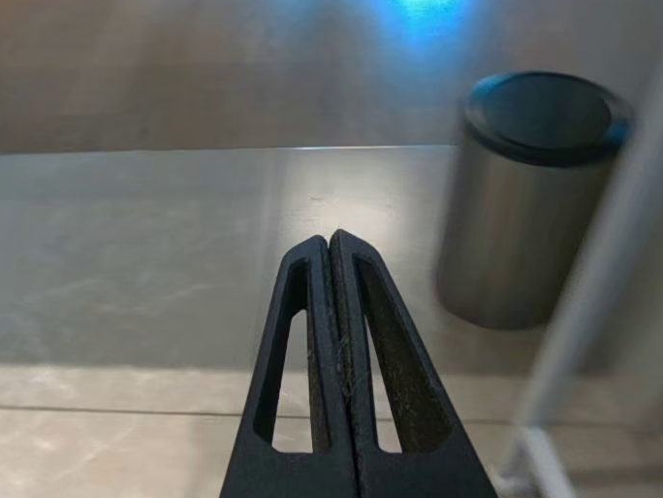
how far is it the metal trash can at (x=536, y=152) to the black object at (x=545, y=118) My estimate is 6.8cm.
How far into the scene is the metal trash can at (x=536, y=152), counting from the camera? 72.3cm from the camera.
